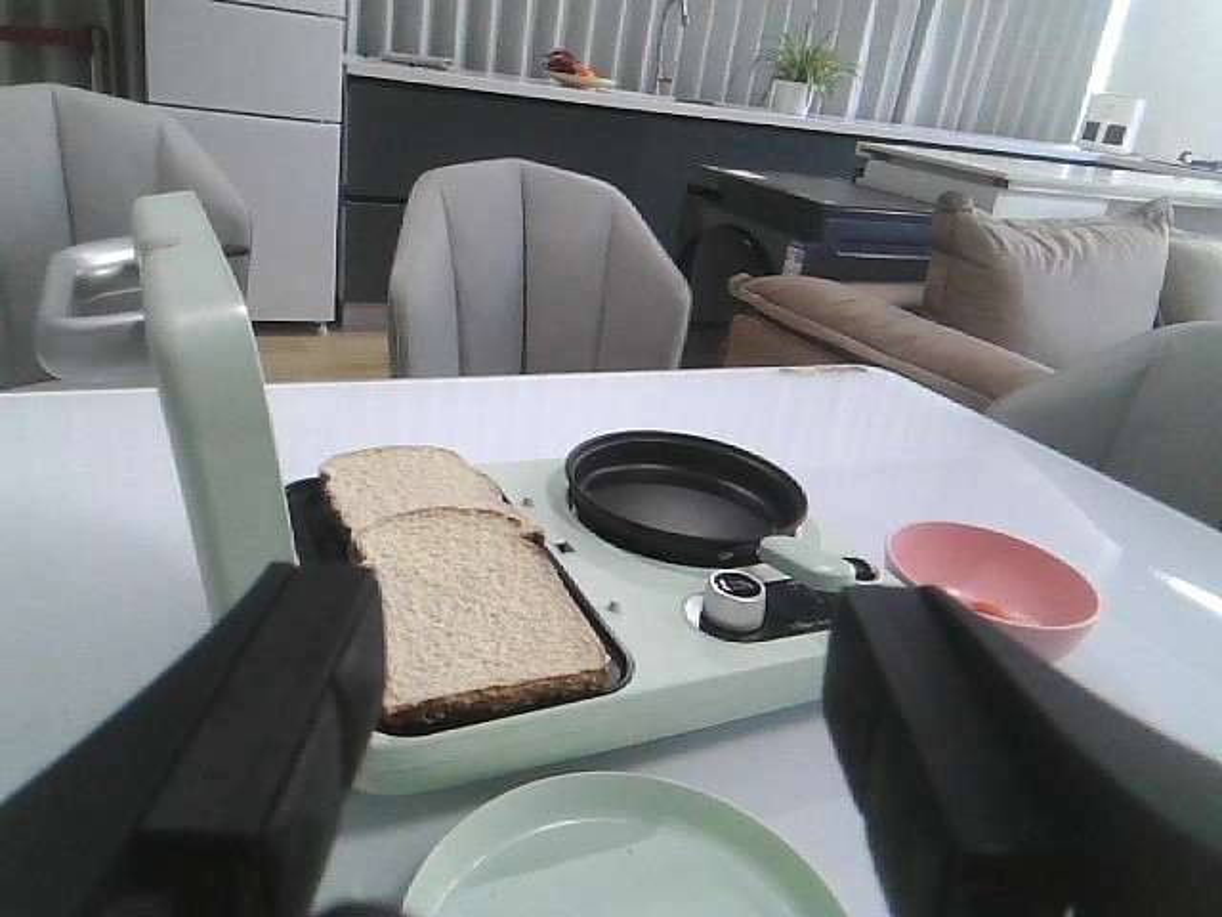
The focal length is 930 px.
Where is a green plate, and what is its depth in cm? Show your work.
Position in the image: (621, 849)
Endpoints: (436, 844), (791, 844)
Size in pixels = 791 - 436 = 355 px
Physical size ≈ 15.6 cm
Depth = focal length * physical size / size in pixels = 930 * 15.6 / 355 = 40.9 cm
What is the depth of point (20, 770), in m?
0.43
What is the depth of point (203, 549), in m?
0.33
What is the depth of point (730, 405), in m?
1.02
